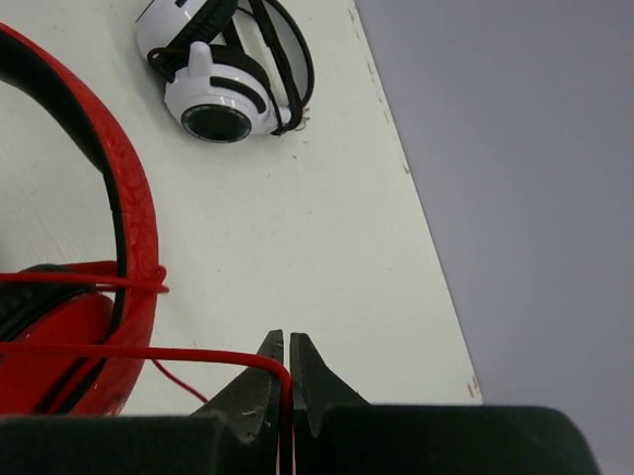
**Question:** hmm, the headphones at pixel (220, 97)... left of my hand or right?
a. left b. right
**Answer:** a

**Question:** Side of the black ear cushion at pixel (9, 306) with respect to the end effector: left or right?
a. right b. left
**Answer:** b

**Question:** If we only count the gripper's forward direction, how far is the headphones at pixel (220, 97) from the fingertips?
a. 27.2 cm b. 14.1 cm c. 7.4 cm
**Answer:** a

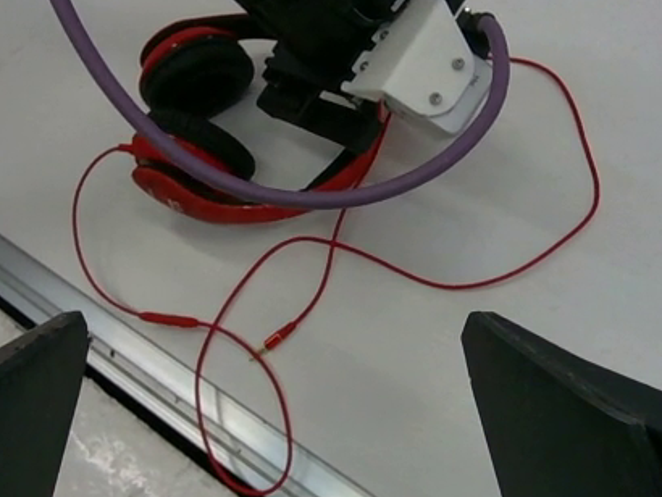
**Question:** hmm, the black ear cushion at pixel (201, 78)... left of my hand or right?
a. left b. right
**Answer:** a

**Question:** If we only count the gripper's forward direction, how far is the black ear cushion at pixel (201, 78) from the fingertips?
a. 31.7 cm b. 65.2 cm
**Answer:** a

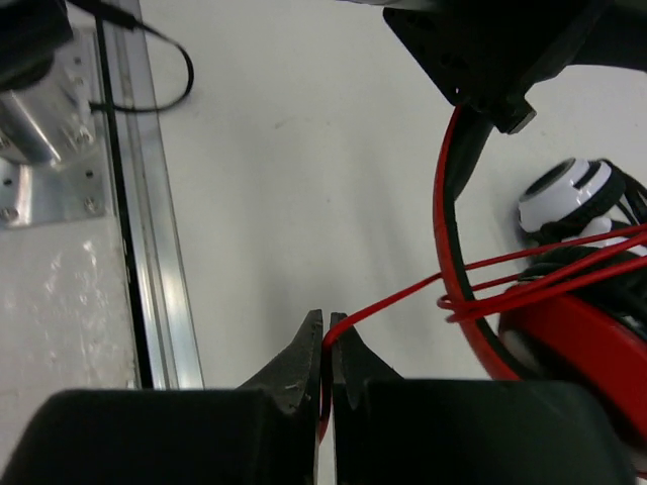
**Question:** hmm, the black ear cushion at pixel (556, 231)... left of my hand or right?
a. left b. right
**Answer:** b

**Question:** If we only count the gripper's forward direction, how far is the black ear cushion at pixel (556, 231) from the fingertips?
a. 28.4 cm b. 17.8 cm c. 72.5 cm d. 45.4 cm
**Answer:** b

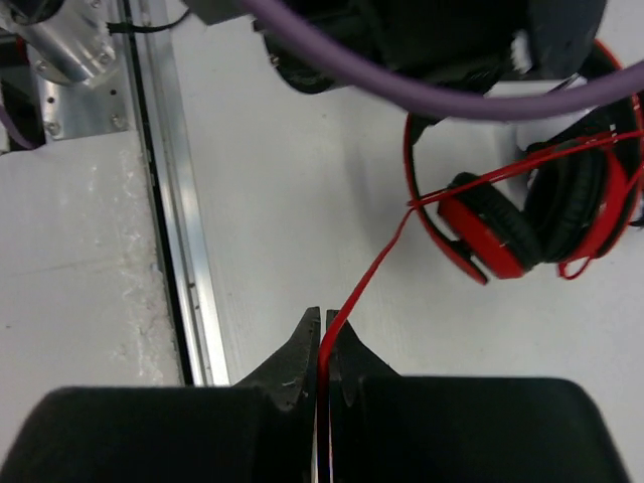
**Question:** hmm, the black ear cushion at pixel (565, 196)... left of my hand or right?
a. left b. right
**Answer:** b

**Question:** If we only count the gripper's forward direction, how far is the headphones at pixel (576, 215) from the fingertips?
a. 5.7 cm b. 11.5 cm
**Answer:** b

